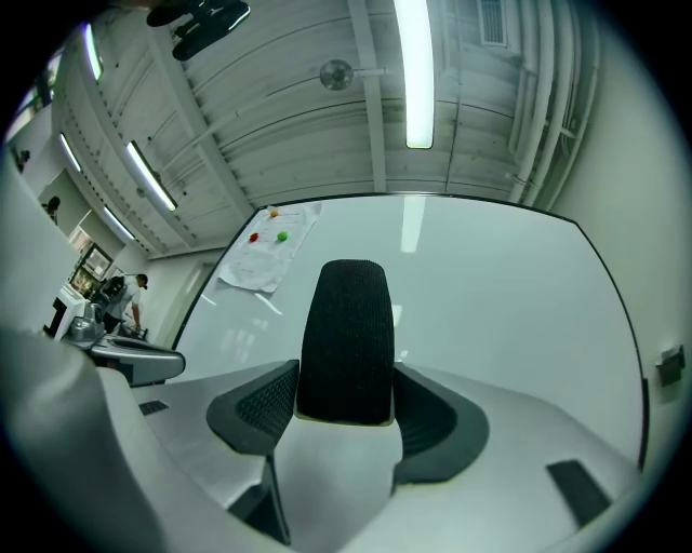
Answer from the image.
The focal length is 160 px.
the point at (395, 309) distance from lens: 23.3 centimeters
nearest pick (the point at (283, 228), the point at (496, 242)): the point at (496, 242)
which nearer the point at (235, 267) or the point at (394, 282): the point at (394, 282)
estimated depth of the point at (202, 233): 247.5 centimeters
